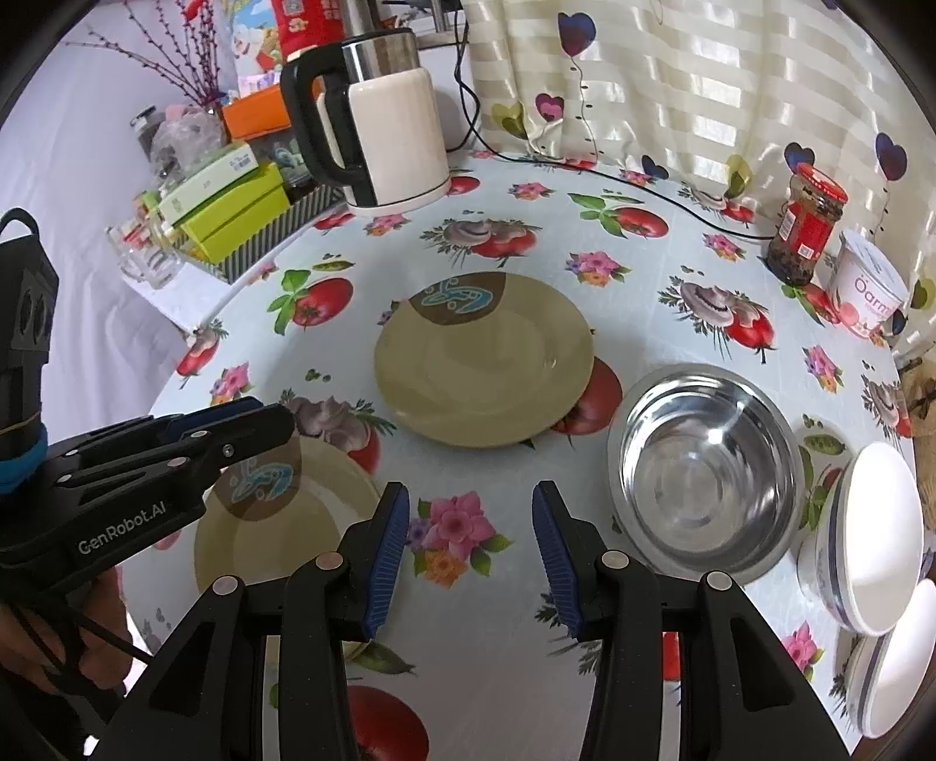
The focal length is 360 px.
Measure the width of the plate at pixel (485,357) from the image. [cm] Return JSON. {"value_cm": 15}
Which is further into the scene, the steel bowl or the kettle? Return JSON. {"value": "kettle"}
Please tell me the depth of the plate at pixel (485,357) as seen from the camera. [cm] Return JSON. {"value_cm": 25}
